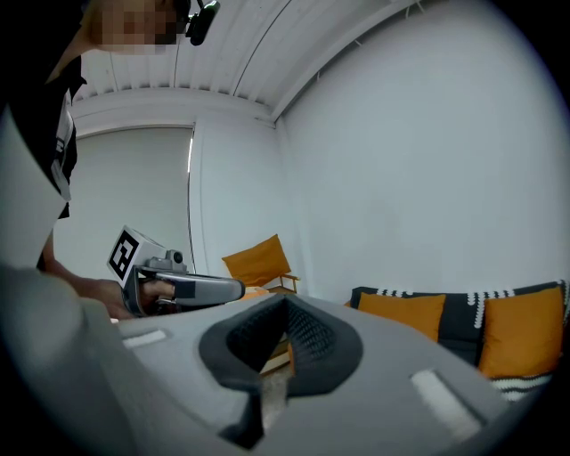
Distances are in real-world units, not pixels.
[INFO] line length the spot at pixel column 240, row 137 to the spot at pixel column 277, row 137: 57.9 centimetres
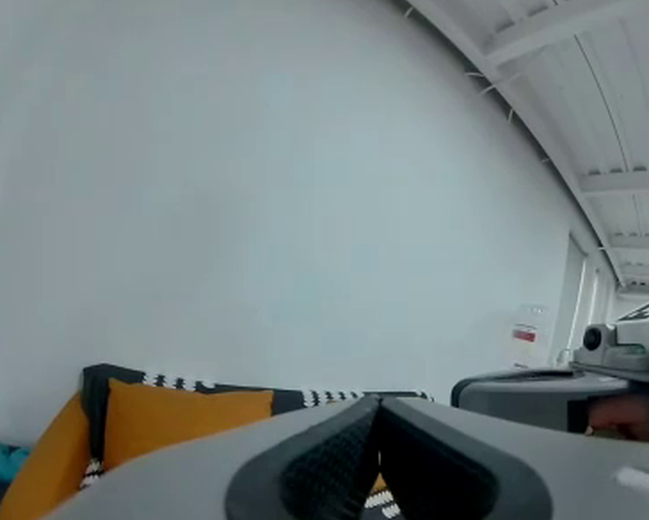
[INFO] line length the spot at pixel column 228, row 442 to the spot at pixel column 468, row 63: 231.1 centimetres
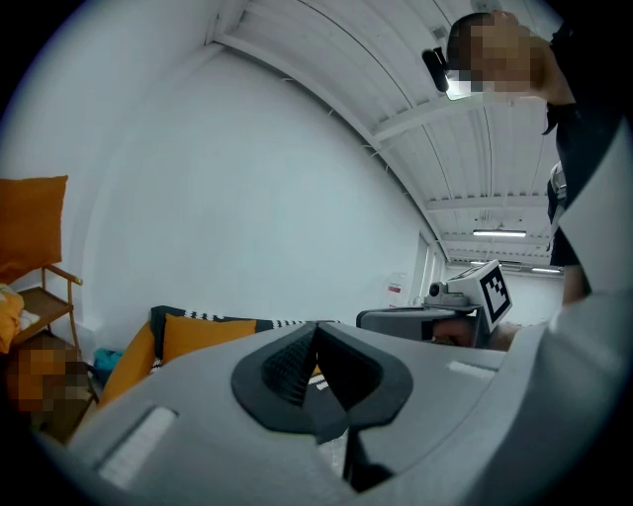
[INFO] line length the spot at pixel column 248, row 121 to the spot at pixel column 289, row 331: 148.7 centimetres
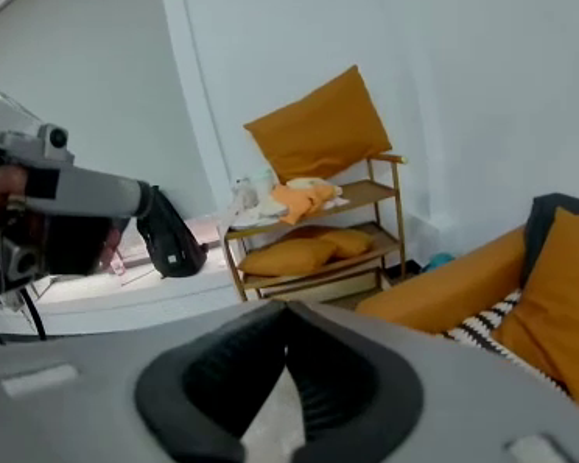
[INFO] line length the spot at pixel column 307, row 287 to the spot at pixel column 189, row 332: 112.4 centimetres
